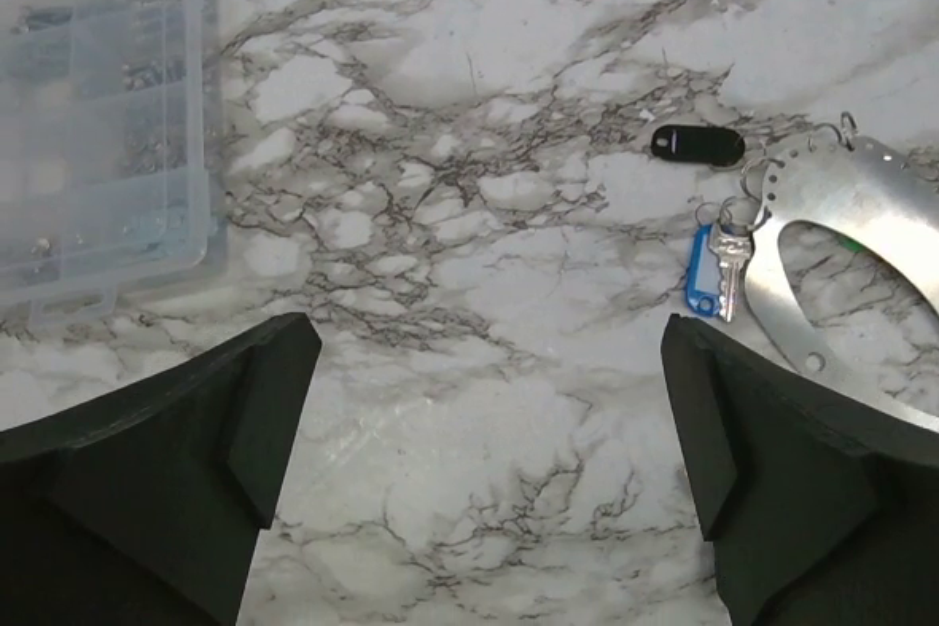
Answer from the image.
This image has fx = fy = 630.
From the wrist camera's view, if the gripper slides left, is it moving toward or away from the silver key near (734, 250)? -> away from
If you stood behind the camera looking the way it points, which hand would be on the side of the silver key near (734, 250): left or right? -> right
